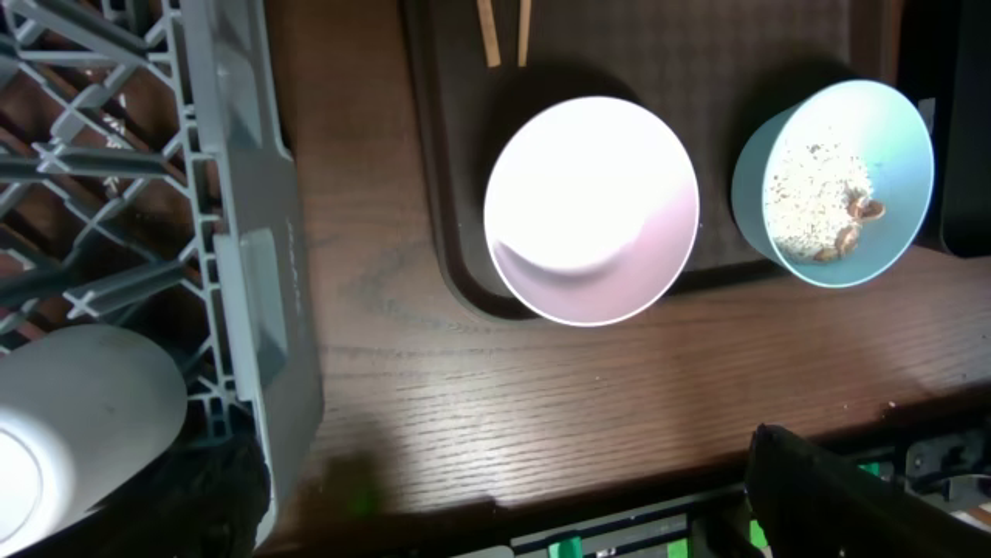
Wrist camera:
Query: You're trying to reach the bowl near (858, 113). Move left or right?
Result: right
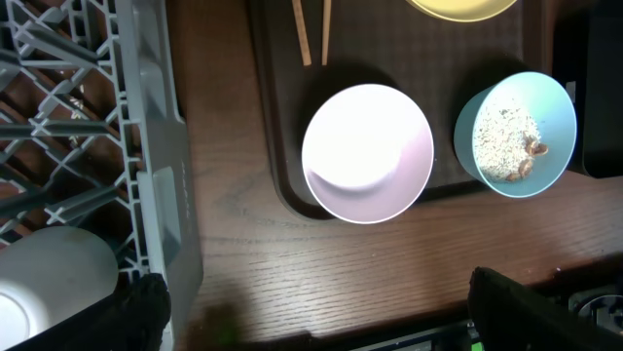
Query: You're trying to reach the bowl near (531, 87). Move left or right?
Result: right
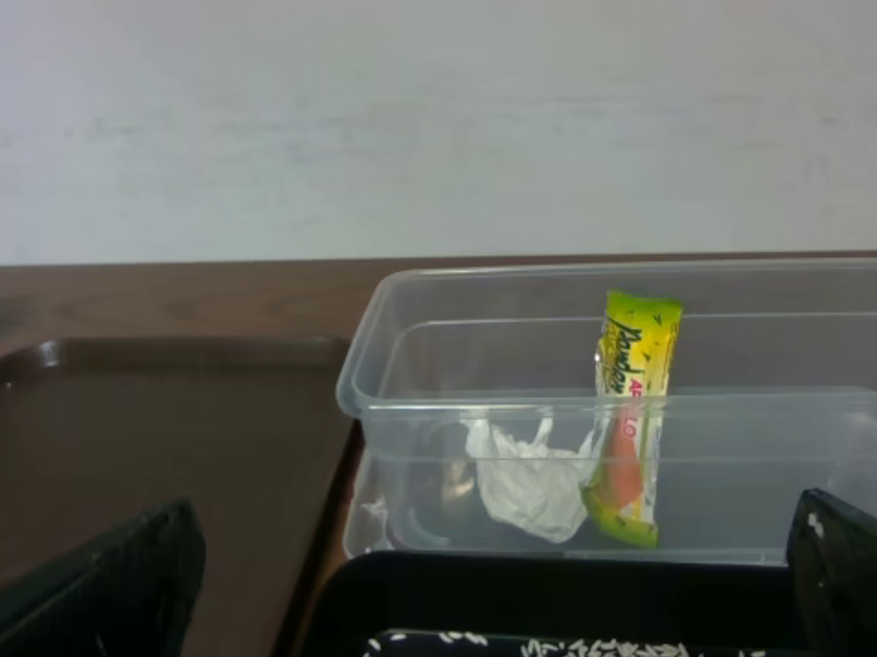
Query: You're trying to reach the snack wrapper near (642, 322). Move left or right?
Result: right
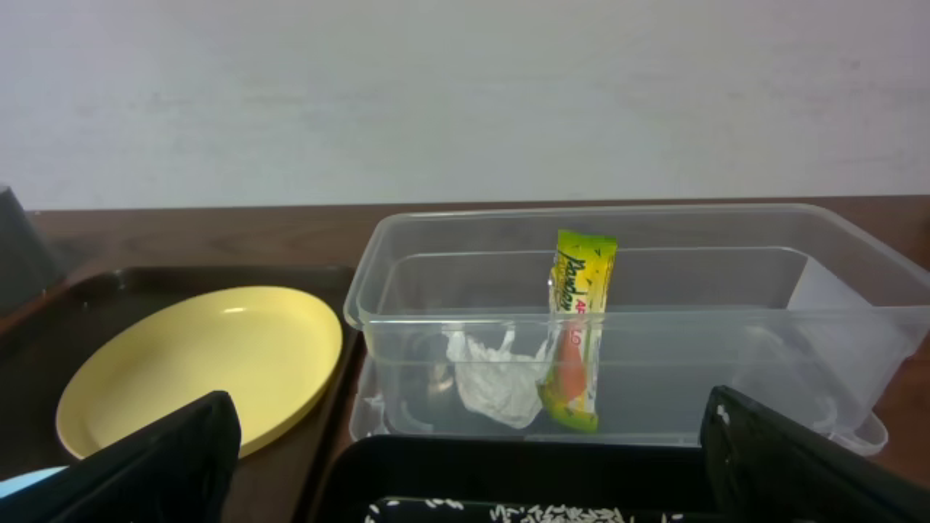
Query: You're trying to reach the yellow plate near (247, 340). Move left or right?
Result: left
